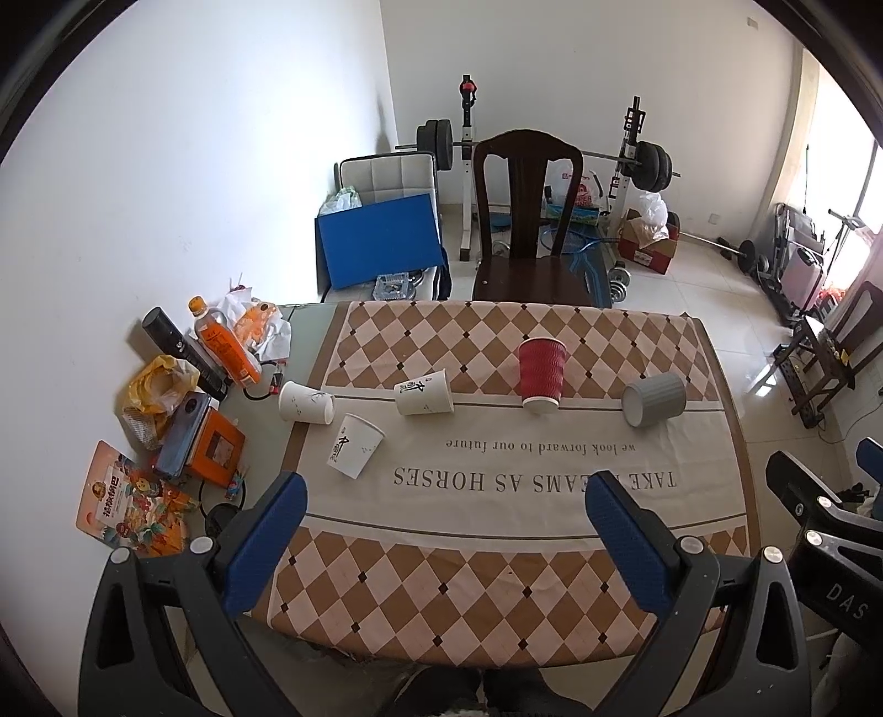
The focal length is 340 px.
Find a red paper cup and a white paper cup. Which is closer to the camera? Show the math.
Red paper cup: pixel (541, 357), depth ≈ 55.0 cm
White paper cup: pixel (357, 442), depth ≈ 49.9 cm
Compare the depths: 49.9 < 55.0
Closer: white paper cup
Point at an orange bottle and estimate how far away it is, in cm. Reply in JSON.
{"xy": [209, 325], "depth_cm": 49.4}
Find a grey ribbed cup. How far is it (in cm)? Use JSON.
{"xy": [654, 399], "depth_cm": 48.2}
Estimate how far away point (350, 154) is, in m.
1.28
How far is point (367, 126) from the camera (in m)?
1.40
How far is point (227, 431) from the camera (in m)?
0.52
